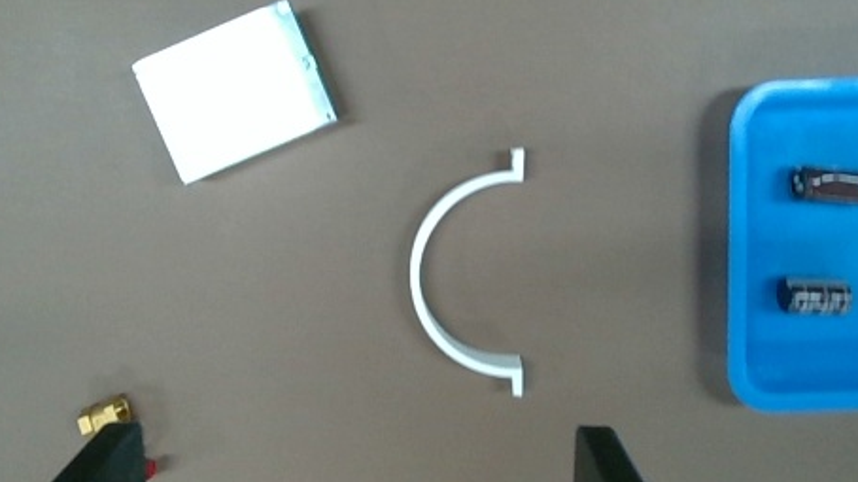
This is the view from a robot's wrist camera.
What side-to-side motion aligns the claw with the white curved strip at (501, 365)? Round it. Write numbers in words.
right nine centimetres
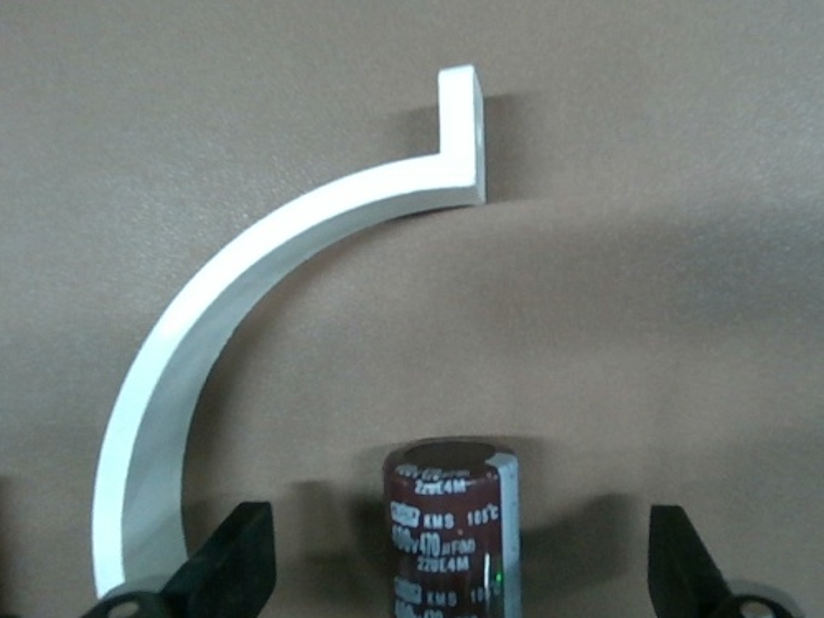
What side-to-side motion aligns the claw with the white curved strip? Round it. Write numbers in words.
left seven centimetres
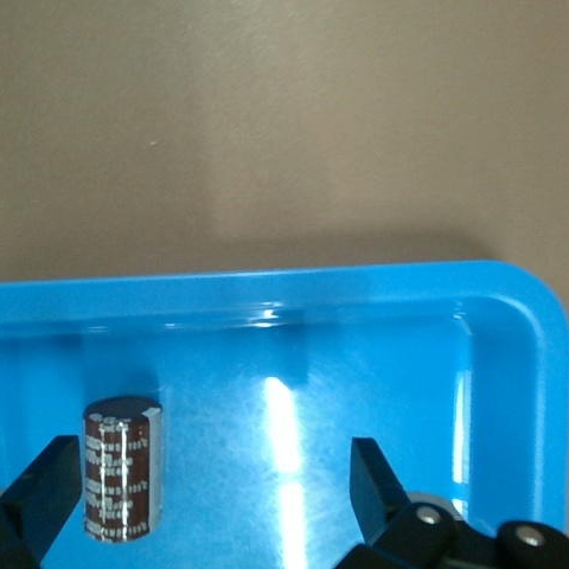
What side-to-side motion aligns the claw with the dark brown cylindrical capacitor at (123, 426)? Round it. Write numbers in words.
left three centimetres
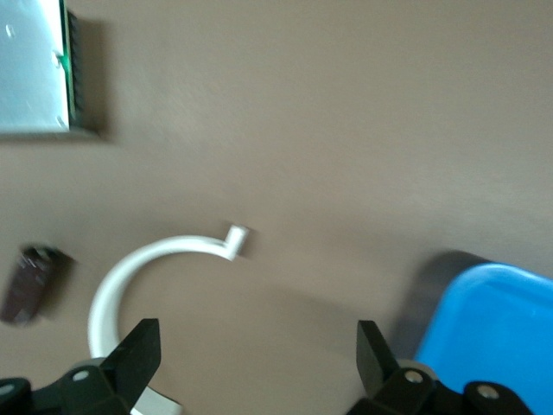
What side-to-side motion aligns the claw with the brown electrolytic capacitor? Round it. Write numbers in words.
left nineteen centimetres
